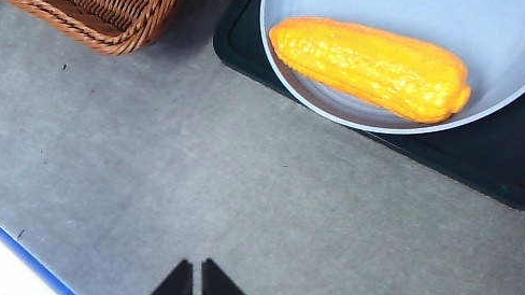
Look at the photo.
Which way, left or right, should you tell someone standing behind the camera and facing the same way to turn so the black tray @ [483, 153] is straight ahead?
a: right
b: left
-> a: right
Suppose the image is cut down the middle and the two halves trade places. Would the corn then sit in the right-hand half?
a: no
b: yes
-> a: no
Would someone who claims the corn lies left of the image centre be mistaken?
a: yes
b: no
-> a: yes
